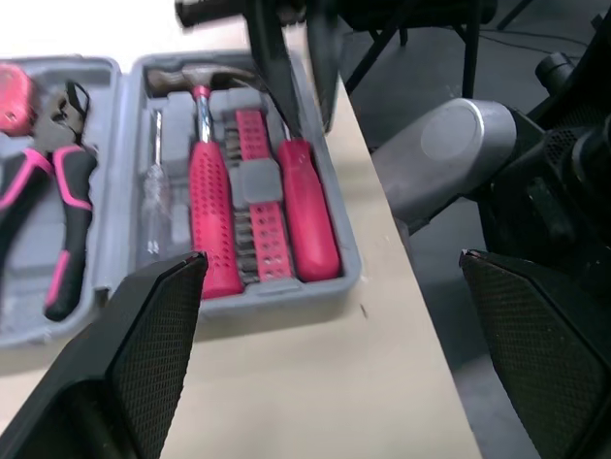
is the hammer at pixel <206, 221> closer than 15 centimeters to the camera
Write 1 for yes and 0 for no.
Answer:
0
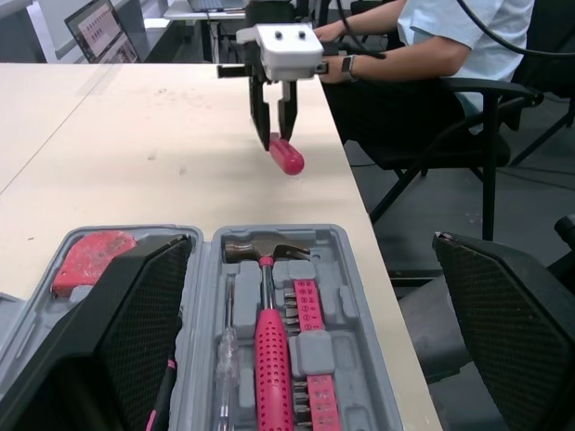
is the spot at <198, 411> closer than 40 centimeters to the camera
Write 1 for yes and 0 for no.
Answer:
1
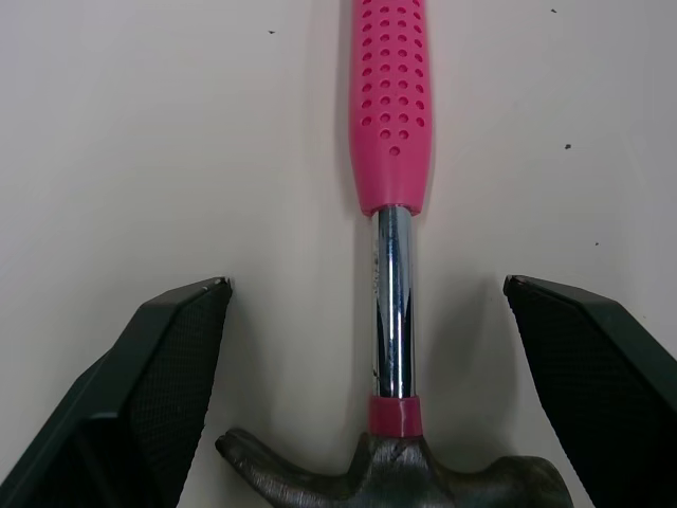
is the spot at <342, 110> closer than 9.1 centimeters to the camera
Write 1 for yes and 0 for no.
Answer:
0
